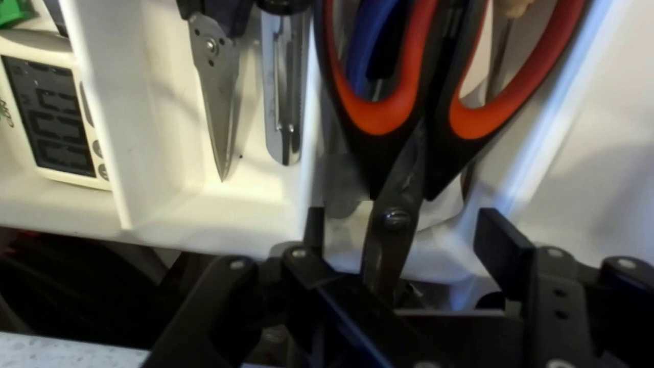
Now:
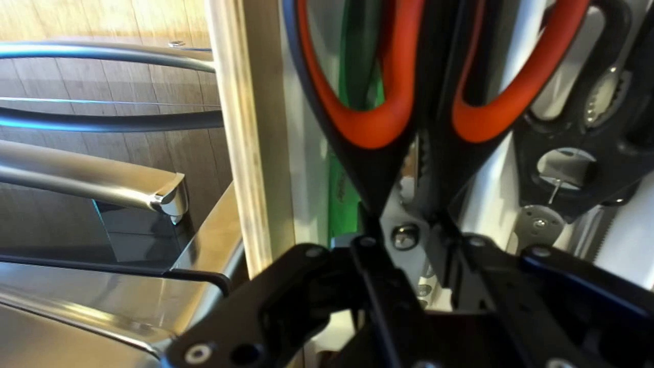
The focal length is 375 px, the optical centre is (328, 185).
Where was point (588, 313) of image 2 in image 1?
on the gripper
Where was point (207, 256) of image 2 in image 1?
out of view
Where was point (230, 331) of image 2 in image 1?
on the gripper
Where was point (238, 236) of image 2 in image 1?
out of view
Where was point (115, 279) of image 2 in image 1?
out of view
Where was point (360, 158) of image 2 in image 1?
moved
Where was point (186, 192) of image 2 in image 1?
out of view
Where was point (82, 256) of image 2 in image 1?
out of view
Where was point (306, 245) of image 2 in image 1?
on the gripper
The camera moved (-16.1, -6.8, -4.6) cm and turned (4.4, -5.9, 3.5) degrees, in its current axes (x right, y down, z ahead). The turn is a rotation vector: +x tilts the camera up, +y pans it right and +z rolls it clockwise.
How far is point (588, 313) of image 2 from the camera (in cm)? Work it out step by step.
Same point in image 1: it moves with the camera, so can't triangulate
Estimated depth ≈ 10.4 cm
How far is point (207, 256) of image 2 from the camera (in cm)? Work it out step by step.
Same point in image 1: out of view, so can't triangulate
Estimated depth ≈ 23.6 cm
